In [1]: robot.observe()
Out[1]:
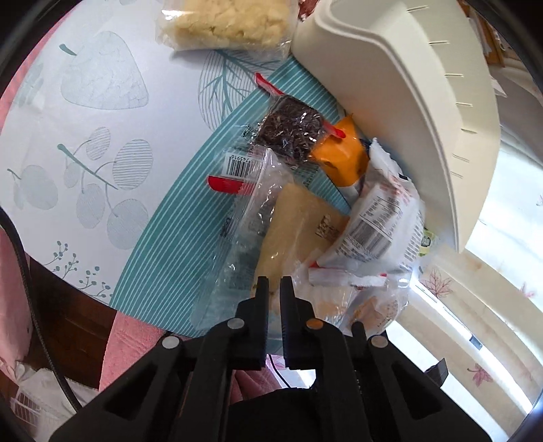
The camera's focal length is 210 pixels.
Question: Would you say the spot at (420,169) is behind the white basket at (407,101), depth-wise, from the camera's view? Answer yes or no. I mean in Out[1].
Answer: yes

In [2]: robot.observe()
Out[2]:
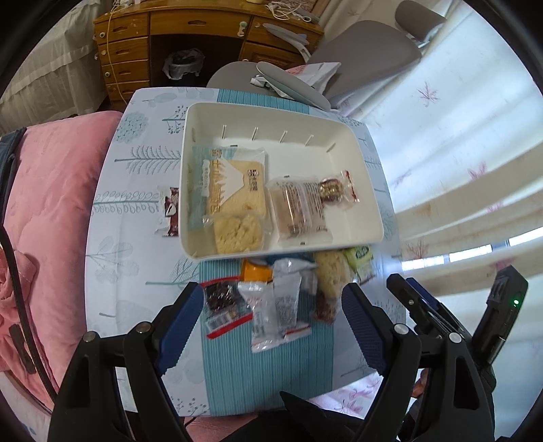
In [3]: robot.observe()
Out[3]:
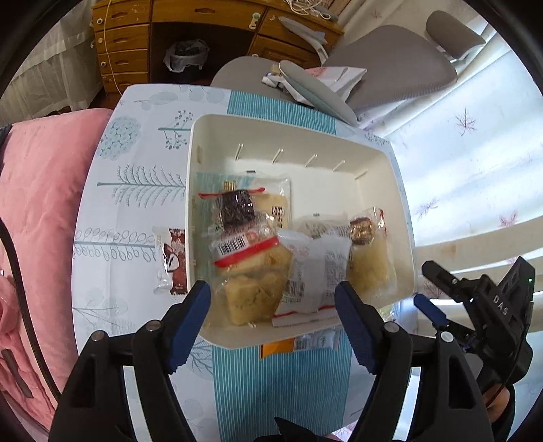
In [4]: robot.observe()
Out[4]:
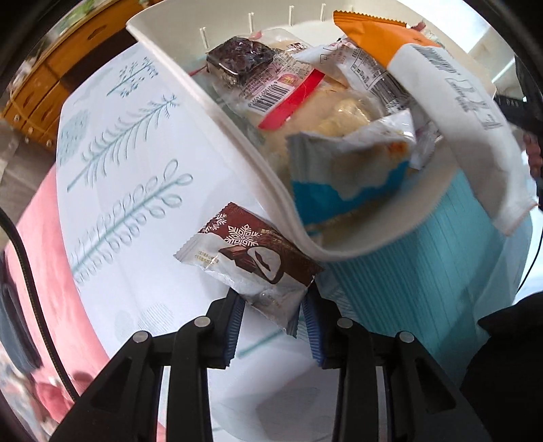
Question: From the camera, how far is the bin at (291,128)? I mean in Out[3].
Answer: 0.244 metres

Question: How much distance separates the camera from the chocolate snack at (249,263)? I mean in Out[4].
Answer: 0.101 metres

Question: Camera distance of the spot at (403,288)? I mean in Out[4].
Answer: 0.123 metres

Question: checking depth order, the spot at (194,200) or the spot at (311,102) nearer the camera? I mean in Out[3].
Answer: the spot at (194,200)

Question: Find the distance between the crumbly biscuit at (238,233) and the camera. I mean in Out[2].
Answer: 0.288 metres

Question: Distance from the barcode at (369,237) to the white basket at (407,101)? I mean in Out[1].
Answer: 0.085 metres

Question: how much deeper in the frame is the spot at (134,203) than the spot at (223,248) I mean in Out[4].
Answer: 0.027 metres

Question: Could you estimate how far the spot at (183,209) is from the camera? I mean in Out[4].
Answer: 0.129 metres

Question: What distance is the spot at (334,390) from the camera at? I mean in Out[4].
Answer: 0.112 metres

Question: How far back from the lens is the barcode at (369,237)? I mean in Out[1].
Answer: 0.121 metres

